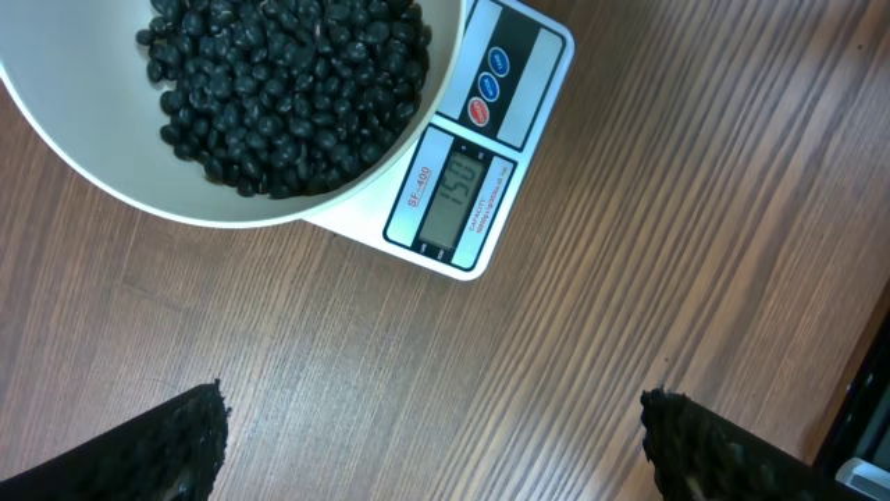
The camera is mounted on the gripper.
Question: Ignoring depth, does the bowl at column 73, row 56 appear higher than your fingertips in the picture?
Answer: yes

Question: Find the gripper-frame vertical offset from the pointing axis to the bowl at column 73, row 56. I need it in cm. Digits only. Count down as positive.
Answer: -6.4

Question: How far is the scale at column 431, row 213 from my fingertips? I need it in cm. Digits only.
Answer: 16.6

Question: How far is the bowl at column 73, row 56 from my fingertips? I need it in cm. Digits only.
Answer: 20.8

